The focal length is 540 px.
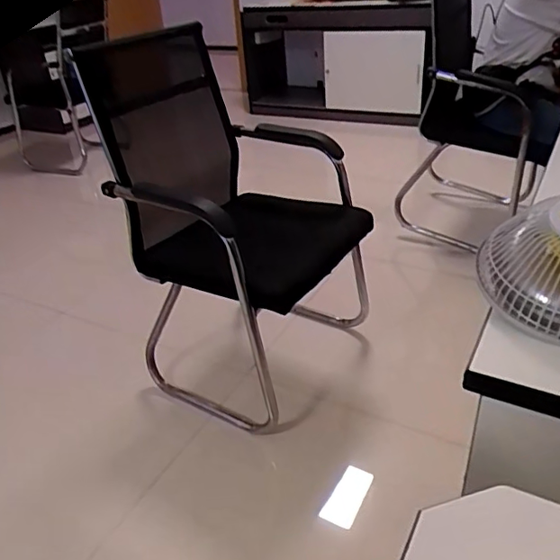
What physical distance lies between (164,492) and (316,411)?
466 millimetres

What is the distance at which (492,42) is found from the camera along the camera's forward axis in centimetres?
211.3

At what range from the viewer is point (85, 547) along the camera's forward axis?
1.261 m

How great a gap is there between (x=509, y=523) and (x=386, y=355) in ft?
6.449

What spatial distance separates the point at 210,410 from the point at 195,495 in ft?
0.893

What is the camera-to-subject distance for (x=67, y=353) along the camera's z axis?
1.942 m

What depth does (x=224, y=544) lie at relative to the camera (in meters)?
1.239

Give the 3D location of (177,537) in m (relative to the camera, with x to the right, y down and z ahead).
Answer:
(-0.235, 0.593, 1.238)

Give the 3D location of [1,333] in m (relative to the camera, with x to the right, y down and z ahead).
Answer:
(-1.051, 0.202, 2.031)

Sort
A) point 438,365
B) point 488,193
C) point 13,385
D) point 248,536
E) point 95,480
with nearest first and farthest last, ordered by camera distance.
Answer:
point 248,536 < point 95,480 < point 13,385 < point 438,365 < point 488,193

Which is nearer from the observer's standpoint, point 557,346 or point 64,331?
point 557,346

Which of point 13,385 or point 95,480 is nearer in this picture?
point 95,480

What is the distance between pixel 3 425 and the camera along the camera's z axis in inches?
68.96

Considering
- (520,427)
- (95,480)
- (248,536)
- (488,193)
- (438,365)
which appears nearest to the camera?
(520,427)

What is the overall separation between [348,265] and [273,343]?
0.357m

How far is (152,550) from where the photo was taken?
121.7 cm

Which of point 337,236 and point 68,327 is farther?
point 68,327

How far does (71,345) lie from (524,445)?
1749mm

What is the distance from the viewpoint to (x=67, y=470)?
1477mm

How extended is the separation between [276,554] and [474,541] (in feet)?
3.267

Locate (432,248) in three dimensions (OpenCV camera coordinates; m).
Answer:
(0.686, -0.140, 2.422)

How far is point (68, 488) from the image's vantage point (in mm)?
1423

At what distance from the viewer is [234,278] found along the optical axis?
1.207 metres
